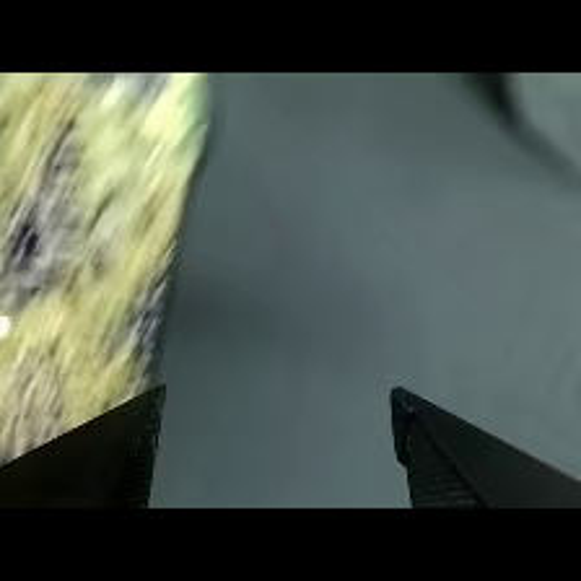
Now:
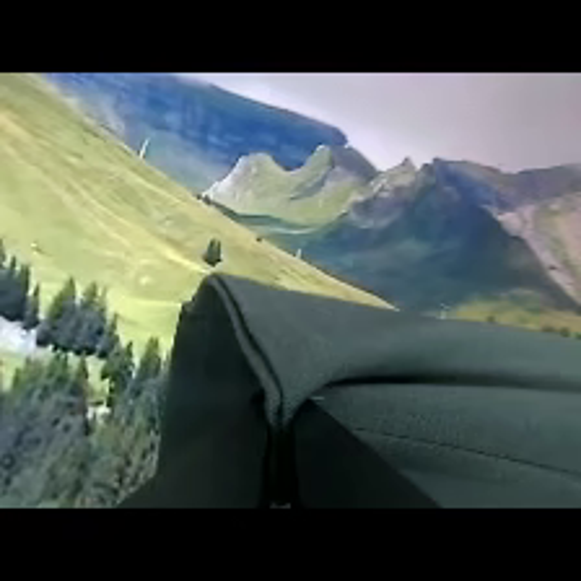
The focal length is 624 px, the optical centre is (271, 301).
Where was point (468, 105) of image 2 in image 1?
out of view
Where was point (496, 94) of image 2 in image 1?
out of view
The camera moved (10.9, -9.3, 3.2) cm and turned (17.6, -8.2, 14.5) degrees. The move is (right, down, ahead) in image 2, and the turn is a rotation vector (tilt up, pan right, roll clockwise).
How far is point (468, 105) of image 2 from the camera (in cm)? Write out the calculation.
Match in image 1: out of view, so can't triangulate
Estimated depth ≈ 41.5 cm
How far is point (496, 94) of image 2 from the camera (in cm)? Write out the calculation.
Match in image 1: out of view, so can't triangulate
Estimated depth ≈ 42.4 cm
